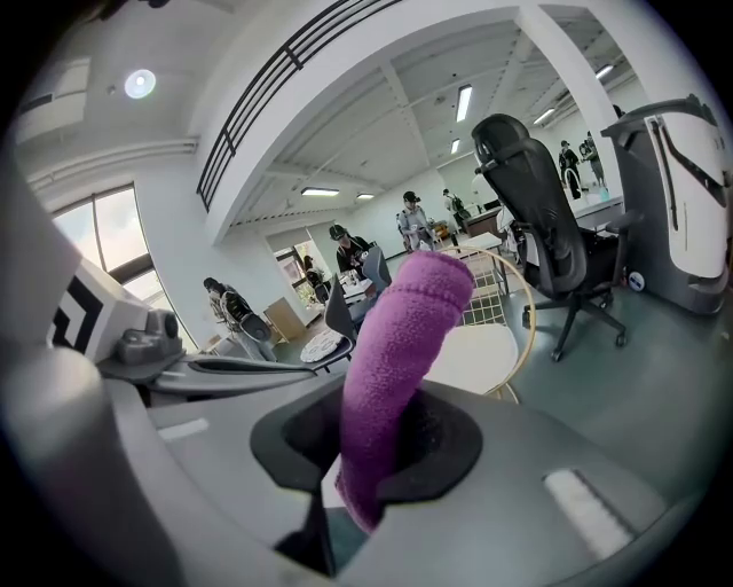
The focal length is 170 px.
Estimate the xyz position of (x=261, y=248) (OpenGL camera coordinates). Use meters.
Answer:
(-2.619, 1.014, -3.718)

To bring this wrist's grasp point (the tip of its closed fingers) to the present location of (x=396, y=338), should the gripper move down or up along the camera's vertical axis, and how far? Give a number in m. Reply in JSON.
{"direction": "up", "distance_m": 0.033}

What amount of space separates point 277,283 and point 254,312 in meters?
0.909

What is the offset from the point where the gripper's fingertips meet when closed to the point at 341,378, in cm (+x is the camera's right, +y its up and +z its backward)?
(-0.9, 0.3, 1.6)

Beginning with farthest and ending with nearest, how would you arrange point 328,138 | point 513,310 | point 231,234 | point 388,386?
point 231,234 > point 328,138 > point 513,310 > point 388,386

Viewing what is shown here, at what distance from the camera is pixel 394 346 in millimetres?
70

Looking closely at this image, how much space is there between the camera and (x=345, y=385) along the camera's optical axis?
8.0 centimetres

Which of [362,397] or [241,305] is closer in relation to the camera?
[362,397]

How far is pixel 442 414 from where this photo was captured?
6.4 centimetres

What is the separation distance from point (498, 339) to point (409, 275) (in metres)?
0.541

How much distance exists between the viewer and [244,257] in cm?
330.6

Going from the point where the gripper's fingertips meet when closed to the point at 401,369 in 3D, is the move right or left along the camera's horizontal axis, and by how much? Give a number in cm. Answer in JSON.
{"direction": "right", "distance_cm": 2.0}

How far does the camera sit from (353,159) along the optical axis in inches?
124.13

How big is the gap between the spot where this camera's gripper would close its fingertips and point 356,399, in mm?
36

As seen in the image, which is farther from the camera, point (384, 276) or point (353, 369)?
point (384, 276)

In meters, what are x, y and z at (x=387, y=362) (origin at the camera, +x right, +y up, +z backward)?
(0.007, -0.030, -0.069)

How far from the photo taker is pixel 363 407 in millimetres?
68

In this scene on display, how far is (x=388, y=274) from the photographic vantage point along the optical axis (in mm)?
1273

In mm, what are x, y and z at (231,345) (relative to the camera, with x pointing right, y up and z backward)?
(-2257, -905, -2312)

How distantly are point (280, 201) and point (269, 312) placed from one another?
8.097ft

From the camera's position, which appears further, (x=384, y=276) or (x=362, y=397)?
(x=384, y=276)

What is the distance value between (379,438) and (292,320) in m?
3.964

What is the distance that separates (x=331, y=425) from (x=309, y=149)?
317.5 cm

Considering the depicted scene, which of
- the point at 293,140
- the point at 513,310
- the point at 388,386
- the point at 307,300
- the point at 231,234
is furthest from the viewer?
the point at 307,300

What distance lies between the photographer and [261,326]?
2.230 m

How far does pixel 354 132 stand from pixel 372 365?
3.279 m

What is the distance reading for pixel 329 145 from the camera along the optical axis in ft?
7.372
